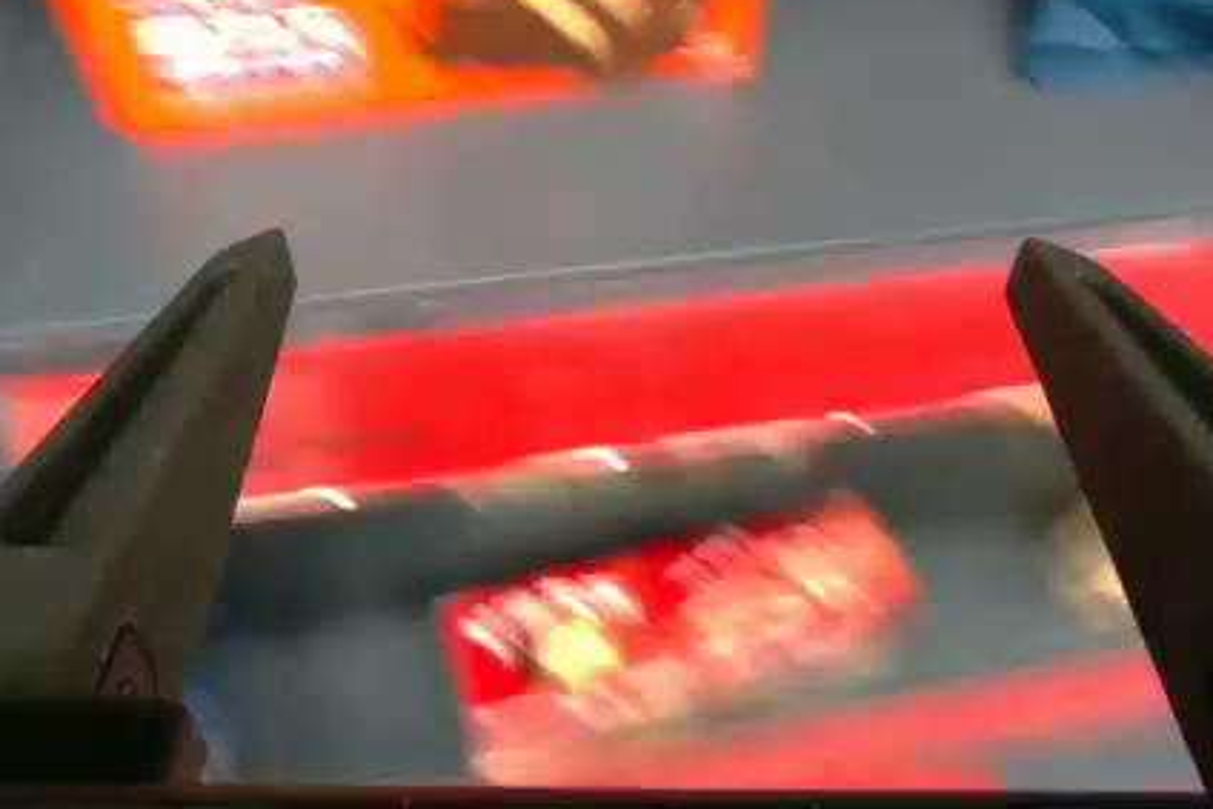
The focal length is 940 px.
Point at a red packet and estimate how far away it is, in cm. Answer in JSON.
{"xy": [636, 638], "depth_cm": 53.1}
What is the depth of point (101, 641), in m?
0.069
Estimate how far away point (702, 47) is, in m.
0.311
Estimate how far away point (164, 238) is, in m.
0.246
